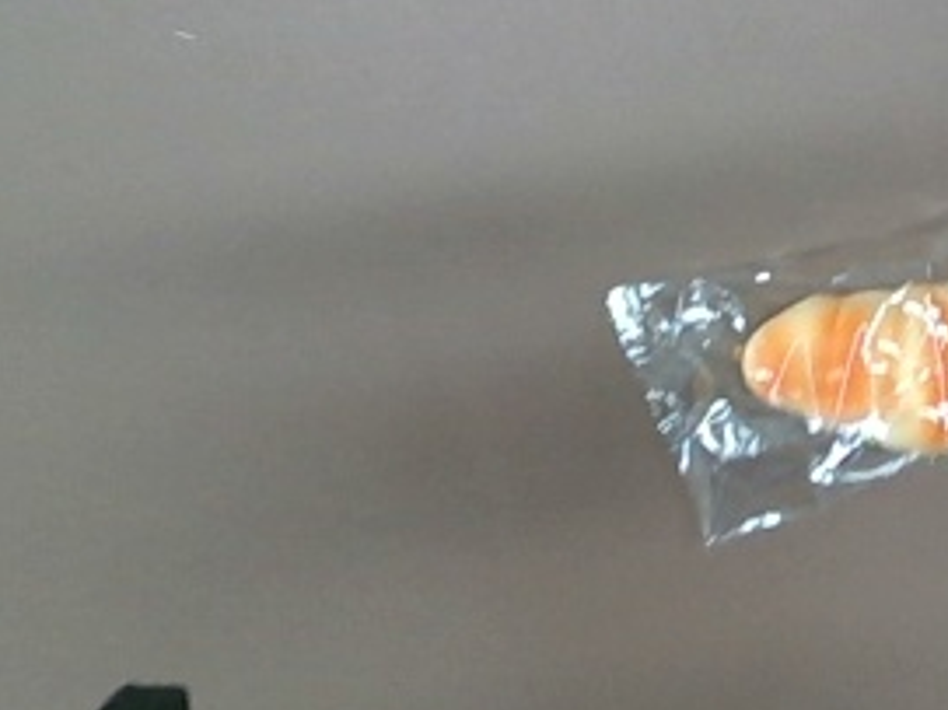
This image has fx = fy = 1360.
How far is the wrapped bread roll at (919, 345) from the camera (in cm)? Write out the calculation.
Physical size ≈ 6.4 cm
Edge pixels: (914, 284), (928, 455)
Size in the image = √((928 − 914)² + (455 − 284)²) = 172 px
Distance from the camera = focal length × physical size ÷ size in the image = 1360 × 6.4 ÷ 172 = 50.6 cm
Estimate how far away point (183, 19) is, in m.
0.49
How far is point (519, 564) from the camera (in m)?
0.53
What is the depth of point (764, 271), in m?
0.52
